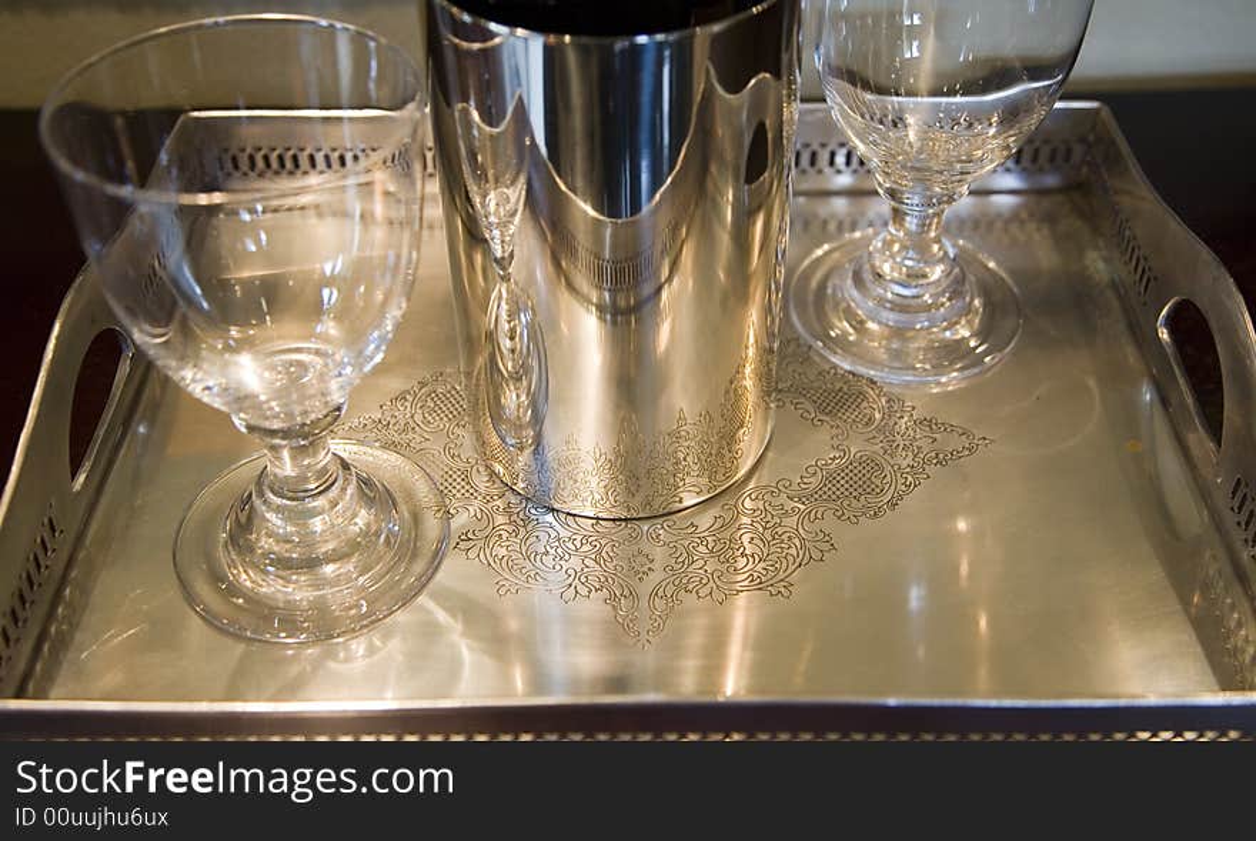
Weighing the point at (717, 94) against the cut-out handle opening at (94, 397) for camera distance, the nearer is the point at (717, 94).
The distance from the camera to the clear wine glass at (263, 293) is 19 inches.
The image puts the wine glass foot at (334, 567) at a depth of 20 inches.
Measured from the camera, the point at (201, 440) is 21 inches away.
The estimated depth of the point at (1092, 576) from the camera is 20 inches.
As the crow flies, the clear wine glass at (263, 293) to the cut-out handle opening at (94, 397) is 4 inches.
